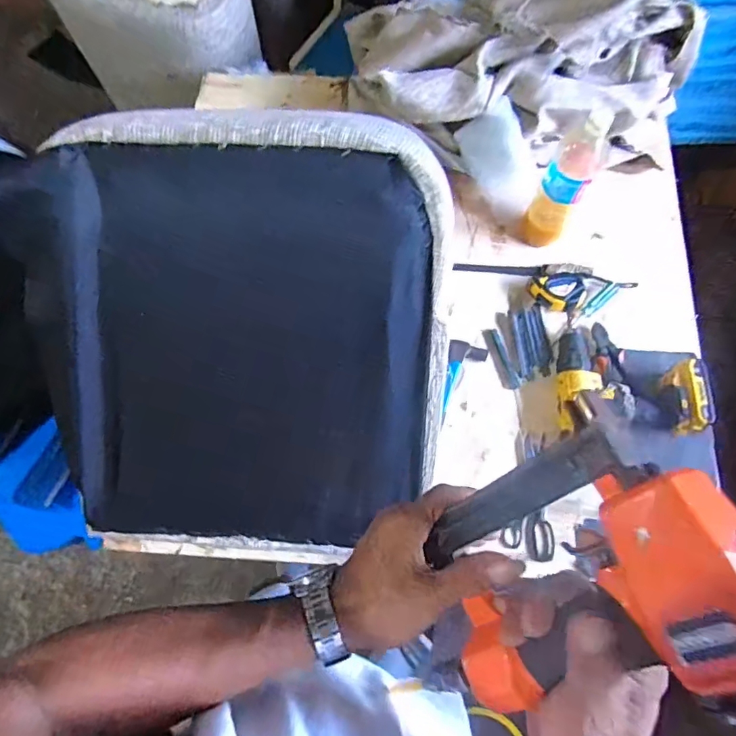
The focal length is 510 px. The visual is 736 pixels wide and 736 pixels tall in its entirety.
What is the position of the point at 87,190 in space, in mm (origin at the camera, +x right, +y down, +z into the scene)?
(-292, -185, 534)

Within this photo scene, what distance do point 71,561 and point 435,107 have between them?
1318mm

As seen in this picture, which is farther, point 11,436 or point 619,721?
point 11,436

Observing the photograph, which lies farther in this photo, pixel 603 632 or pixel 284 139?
pixel 284 139

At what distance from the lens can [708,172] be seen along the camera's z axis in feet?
5.44

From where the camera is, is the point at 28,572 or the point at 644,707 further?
the point at 28,572

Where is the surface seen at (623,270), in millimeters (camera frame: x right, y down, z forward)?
(467, -179, 936)

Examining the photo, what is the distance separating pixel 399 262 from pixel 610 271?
565mm

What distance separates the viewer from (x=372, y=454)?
2.130 feet

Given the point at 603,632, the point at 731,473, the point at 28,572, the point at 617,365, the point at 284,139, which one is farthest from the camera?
the point at 731,473

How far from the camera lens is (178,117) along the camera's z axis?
20.99 inches

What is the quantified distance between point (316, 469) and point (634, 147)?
32.85 inches

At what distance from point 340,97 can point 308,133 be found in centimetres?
63.0

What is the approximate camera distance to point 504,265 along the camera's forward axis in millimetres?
957

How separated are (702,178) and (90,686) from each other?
6.718ft

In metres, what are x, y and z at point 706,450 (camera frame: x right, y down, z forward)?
(0.537, 0.131, 0.813)

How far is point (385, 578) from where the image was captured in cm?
35.1

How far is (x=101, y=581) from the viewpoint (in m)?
1.27

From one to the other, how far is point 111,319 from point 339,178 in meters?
0.32

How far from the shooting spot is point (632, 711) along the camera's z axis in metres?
0.28

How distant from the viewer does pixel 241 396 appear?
2.233 ft

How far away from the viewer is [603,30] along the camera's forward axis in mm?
785

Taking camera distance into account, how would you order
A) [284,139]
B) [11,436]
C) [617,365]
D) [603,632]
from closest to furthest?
[603,632] → [284,139] → [617,365] → [11,436]
